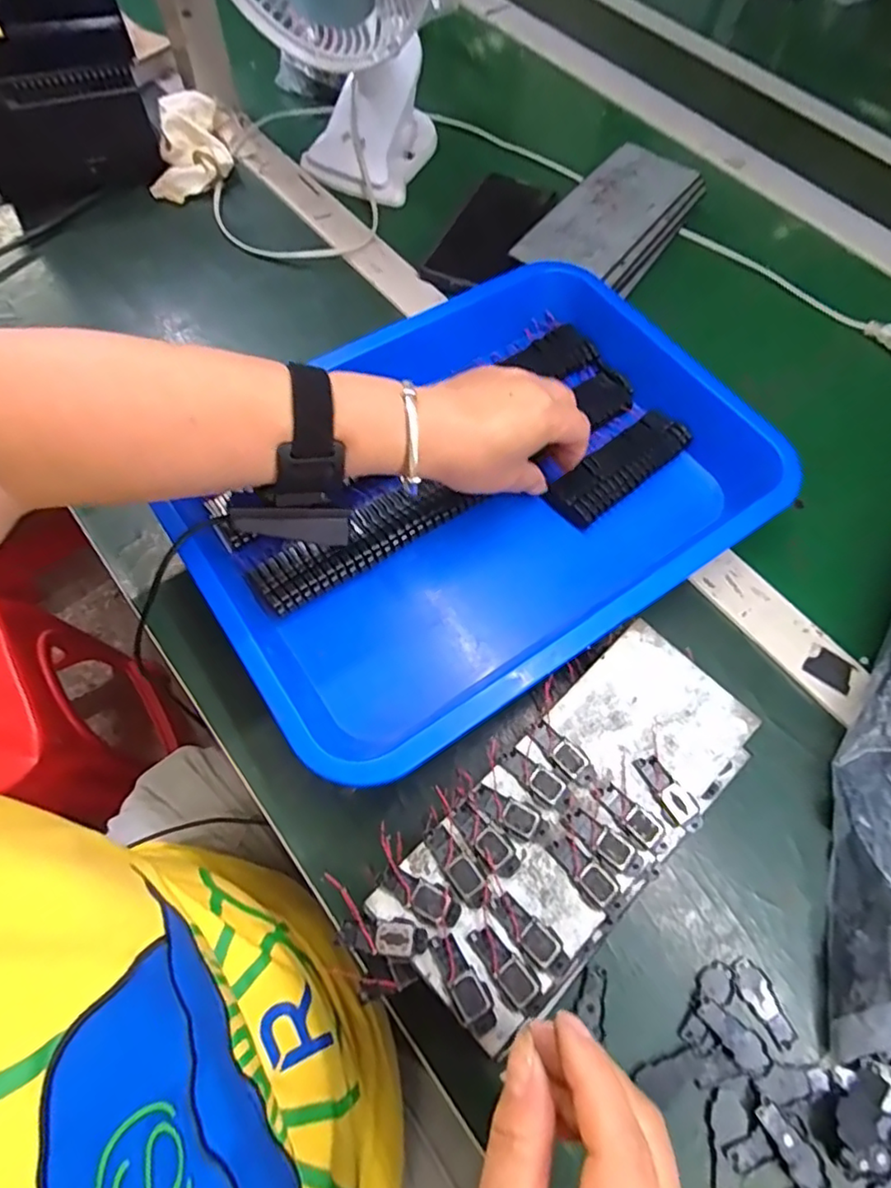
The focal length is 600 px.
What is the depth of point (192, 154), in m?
0.54
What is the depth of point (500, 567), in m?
0.37
